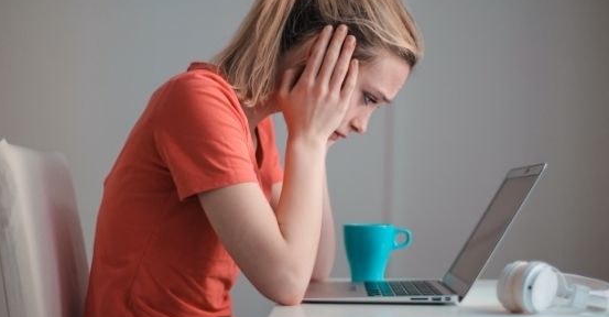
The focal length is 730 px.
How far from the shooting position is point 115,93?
2.23 m

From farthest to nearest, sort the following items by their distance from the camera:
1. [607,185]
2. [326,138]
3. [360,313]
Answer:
[607,185], [326,138], [360,313]

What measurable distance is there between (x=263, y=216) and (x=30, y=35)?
1.58 meters

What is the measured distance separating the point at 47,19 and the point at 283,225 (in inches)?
61.4

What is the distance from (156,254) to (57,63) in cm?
141

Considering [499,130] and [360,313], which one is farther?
[499,130]

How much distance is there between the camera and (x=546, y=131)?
215cm

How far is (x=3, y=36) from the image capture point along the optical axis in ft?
7.35

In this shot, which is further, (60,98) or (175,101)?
(60,98)

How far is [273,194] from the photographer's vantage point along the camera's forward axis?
1415 mm

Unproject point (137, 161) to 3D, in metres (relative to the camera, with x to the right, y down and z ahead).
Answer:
(-0.24, 0.00, 1.04)

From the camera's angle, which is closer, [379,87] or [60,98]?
[379,87]

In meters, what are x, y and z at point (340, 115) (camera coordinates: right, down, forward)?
(0.05, -0.07, 1.10)

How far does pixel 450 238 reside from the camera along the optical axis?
2.19 m

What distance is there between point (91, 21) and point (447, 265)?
1303 millimetres

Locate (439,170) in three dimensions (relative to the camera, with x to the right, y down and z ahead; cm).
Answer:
(41, 3, 219)

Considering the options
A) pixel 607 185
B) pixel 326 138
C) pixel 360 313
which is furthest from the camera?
pixel 607 185

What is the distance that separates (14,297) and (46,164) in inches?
8.9

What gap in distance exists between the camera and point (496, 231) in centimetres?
105

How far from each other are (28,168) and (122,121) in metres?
1.32

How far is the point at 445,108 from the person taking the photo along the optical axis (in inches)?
86.3

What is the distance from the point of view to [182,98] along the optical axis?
0.98m

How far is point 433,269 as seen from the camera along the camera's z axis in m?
2.19
